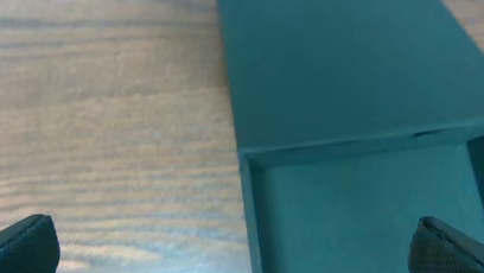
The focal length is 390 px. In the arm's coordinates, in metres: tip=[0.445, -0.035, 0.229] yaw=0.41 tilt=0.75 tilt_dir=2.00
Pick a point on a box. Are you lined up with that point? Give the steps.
Box: at (382, 115)
Spot straight below the gripper: (234, 223)
Error right in the image ≈ 0.102 m
Error up in the image ≈ 0.072 m
Image right, in the arm's axes = (cos(yaw), sin(yaw)) = (cos(0.41), sin(0.41)) = (0.917, 0.399)
Image up, in the arm's axes = (-sin(yaw), cos(yaw)) = (-0.399, 0.917)
Move = error right × image right + error up × image up = 0.102 × (0.917, 0.399) + 0.072 × (-0.399, 0.917) = (0.065, 0.107) m
Goal = tip + move = (0.445, -0.035) + (0.065, 0.107) = (0.510, 0.072) m
Length of the move = √(0.065² + 0.107²) = 0.125 m
Lined up (within 0.02 m)? 0.125 ≥ 0.02, so no
